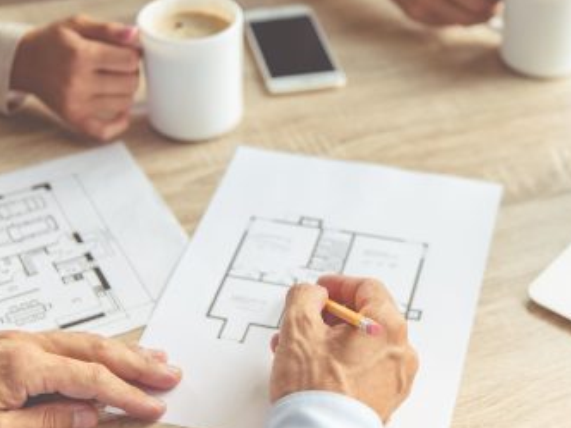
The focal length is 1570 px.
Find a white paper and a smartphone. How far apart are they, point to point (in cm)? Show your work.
White paper: at (306, 244), depth ~ 110.7 cm
Smartphone: at (291, 50), depth ~ 129.9 cm
Offset across the image ~ 15.3 cm
Depth offset = 129.9 - 110.7 = 19.2 cm
Distance = sqrt(offset across the image**2 + depth offset**2) = sqrt(15.3**2 + 19.2**2) = 24.6 cm
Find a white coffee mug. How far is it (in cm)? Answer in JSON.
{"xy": [193, 67], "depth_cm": 117.0}
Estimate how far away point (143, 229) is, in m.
1.12
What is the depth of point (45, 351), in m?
1.00
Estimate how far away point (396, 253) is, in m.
1.10
